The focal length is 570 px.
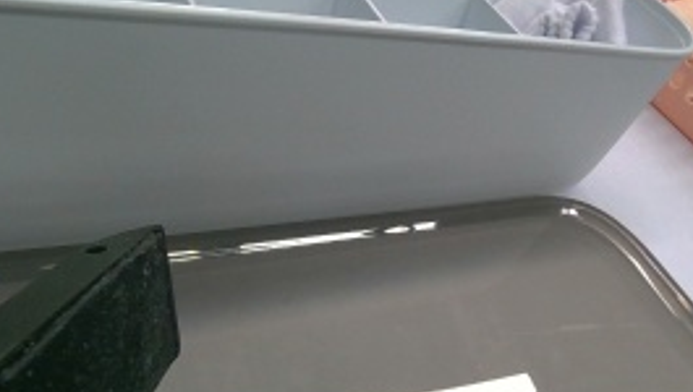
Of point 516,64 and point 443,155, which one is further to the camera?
point 443,155

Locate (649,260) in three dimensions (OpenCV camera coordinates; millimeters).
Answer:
(125, 26, 221)

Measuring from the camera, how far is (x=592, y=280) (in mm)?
203

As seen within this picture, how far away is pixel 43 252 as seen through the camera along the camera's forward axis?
15.1 cm

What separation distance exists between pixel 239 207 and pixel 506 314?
91 mm

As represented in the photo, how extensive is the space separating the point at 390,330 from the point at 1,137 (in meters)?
0.106

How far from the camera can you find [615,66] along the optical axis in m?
0.184

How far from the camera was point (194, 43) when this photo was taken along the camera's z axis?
12.4 cm

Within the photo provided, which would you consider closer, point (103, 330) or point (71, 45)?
point (103, 330)

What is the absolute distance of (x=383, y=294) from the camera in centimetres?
17.2

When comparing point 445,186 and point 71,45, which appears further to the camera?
point 445,186

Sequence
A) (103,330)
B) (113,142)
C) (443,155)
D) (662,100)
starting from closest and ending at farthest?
(103,330) < (113,142) < (443,155) < (662,100)

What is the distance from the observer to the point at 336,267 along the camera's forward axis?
0.175 m

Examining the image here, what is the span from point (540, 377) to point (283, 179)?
0.098m

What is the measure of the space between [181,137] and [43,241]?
4.7cm

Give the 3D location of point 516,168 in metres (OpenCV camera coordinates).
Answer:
(0.065, -0.010, 0.211)

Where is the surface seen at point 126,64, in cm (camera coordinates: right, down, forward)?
(-4.5, -2.7, 12.2)

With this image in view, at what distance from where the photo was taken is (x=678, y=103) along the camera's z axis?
33.1 cm

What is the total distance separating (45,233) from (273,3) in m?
0.111

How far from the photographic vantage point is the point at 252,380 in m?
0.141

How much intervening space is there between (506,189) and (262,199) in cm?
10.0

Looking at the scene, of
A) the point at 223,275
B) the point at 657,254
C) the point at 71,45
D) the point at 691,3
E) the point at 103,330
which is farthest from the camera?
the point at 691,3

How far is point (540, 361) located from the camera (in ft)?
0.558
